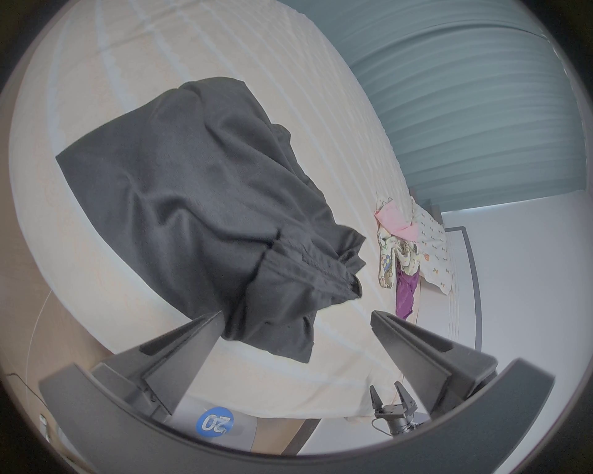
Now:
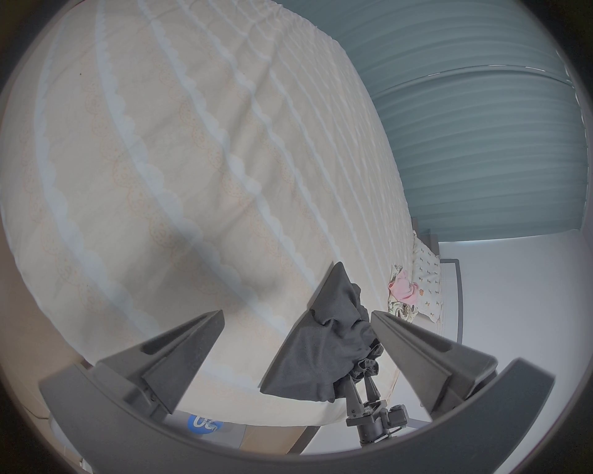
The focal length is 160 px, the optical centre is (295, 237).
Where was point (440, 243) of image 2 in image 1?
[443, 214]
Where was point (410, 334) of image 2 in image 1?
on the gripper
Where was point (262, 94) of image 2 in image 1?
out of view
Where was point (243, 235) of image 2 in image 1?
out of view
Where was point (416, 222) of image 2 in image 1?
[414, 191]
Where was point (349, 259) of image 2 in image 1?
[272, 107]
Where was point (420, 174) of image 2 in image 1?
[411, 137]
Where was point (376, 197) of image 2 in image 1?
[336, 105]
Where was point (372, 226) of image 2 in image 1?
[328, 118]
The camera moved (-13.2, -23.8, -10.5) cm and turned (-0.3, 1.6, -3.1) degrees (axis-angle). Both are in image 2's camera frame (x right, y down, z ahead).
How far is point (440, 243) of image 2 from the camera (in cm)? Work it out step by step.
Same point in image 1: (443, 214)
Lens distortion: too large to triangulate
Depth ≈ 142.9 cm
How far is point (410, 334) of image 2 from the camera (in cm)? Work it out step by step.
Same point in image 1: it moves with the camera, so can't triangulate
Depth ≈ 5.4 cm
